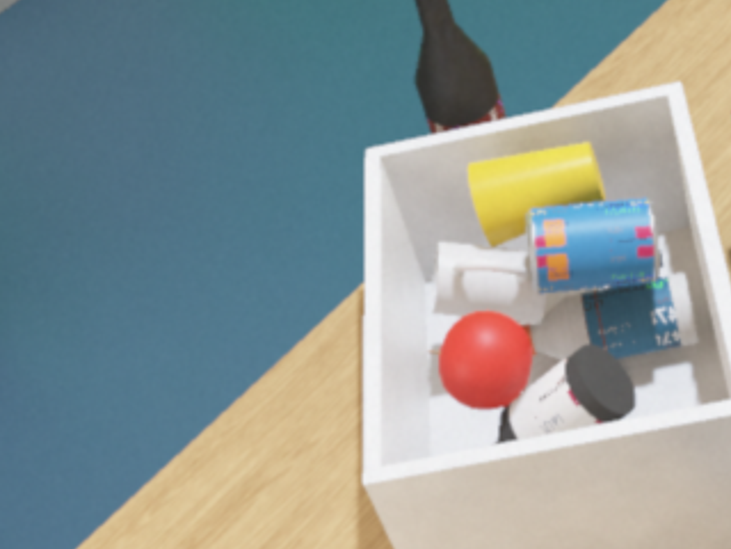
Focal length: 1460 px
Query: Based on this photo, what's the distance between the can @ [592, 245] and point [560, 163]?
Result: 0.10 m
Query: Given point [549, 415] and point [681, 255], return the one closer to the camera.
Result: point [549, 415]
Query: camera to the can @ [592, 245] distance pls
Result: 1.22 m
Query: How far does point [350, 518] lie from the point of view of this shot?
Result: 1.30 m
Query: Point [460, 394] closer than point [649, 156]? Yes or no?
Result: yes
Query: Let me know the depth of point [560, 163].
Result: 1.28 m
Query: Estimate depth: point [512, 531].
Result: 1.14 m
